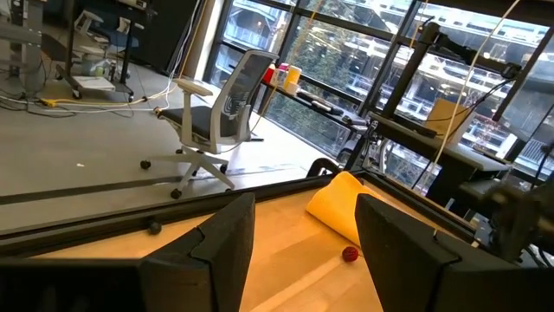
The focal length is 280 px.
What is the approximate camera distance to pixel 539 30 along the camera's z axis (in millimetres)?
2623

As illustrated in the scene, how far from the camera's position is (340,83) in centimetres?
373.0

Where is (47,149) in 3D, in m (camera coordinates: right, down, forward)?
(-1.499, -0.062, 1.787)

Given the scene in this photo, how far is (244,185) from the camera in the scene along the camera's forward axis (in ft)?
7.765

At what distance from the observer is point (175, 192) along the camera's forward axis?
185.0 cm

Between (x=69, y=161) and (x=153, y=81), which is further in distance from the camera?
(x=153, y=81)

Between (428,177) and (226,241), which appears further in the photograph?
(428,177)

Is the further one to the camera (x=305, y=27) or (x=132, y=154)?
(x=305, y=27)

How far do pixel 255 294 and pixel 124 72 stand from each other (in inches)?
129.51

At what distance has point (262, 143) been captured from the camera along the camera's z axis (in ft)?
11.583

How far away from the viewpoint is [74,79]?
2.539 meters

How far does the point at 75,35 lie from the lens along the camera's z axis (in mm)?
2620

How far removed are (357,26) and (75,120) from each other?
3264 mm

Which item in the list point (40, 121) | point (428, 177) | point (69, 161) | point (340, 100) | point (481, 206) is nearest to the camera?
point (481, 206)

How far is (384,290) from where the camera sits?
0.273ft

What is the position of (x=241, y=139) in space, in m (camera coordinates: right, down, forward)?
(-0.277, -0.144, 2.018)

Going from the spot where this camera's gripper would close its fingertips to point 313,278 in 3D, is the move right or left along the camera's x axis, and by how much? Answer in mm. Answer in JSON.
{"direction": "right", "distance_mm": 33}

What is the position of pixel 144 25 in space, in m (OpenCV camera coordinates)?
(-1.345, -1.334, 2.775)

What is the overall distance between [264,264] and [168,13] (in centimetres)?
409.7

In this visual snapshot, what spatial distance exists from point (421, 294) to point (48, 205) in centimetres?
179.5

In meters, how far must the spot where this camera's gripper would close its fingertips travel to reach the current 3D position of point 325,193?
0.396

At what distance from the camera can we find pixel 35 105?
2.250 meters

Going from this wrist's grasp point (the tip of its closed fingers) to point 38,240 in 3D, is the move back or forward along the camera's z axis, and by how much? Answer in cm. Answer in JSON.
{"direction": "forward", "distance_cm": 13.2}

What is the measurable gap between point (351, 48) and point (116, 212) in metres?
3.808

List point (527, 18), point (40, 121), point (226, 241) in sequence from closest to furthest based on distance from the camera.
point (226, 241) → point (40, 121) → point (527, 18)

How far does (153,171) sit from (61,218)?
0.721 m

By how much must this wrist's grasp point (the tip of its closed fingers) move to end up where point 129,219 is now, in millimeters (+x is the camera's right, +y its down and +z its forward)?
(-174, 47, 193)
